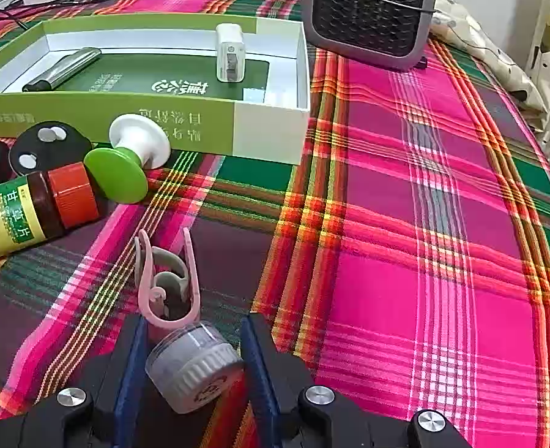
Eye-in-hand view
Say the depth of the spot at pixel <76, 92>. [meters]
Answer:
~0.172 m
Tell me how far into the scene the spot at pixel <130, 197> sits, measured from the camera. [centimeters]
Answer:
~16.6 cm
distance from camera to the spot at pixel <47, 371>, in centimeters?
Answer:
~11.1 cm
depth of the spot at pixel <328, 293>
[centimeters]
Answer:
~15.3 cm
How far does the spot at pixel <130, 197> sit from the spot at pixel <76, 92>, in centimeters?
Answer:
~7.0 cm
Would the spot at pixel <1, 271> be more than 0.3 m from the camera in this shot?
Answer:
no
